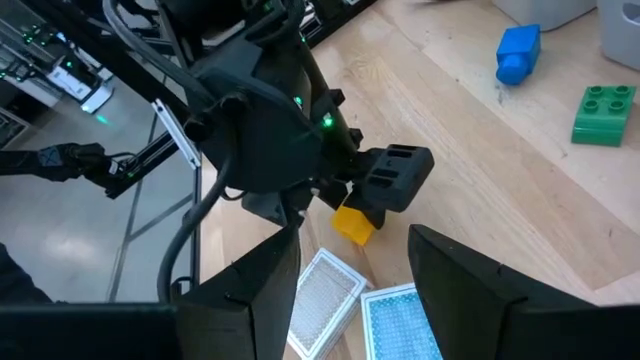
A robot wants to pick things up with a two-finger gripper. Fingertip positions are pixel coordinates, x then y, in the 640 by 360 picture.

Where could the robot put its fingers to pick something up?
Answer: [[490, 65], [547, 63]]

